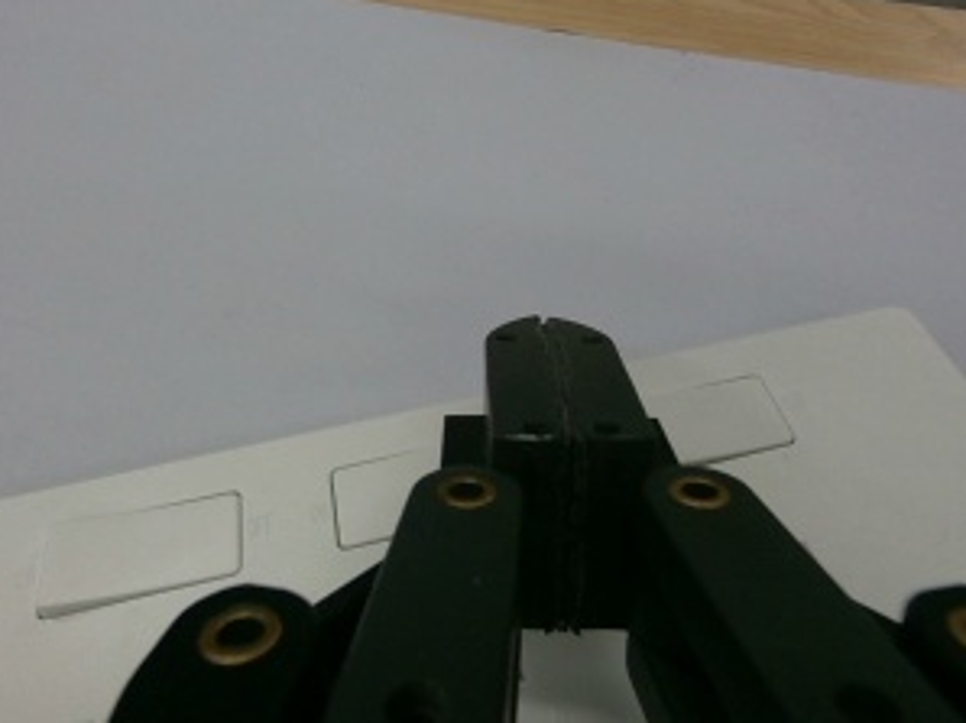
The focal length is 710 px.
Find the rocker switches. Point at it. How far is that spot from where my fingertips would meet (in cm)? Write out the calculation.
Where the fingertips would meet: pixel (537, 374), depth ~ 11.2 cm
Rocker switches: pixel (137, 549), depth ~ 10.5 cm
Ahead = object depth - fingertip depth = 10.5 - 11.2 = -0.7 cm
Right of the fingertips ~ -6.0 cm
Down from the fingertips ~ 2.6 cm
Distance = sqrt(ahead**2 + right**2 + down**2) = sqrt((-0.7)**2 + (-6.0)**2 + 2.6**2) = 6.6 cm
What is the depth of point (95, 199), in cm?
19.7
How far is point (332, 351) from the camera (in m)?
0.159
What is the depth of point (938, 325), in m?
0.155
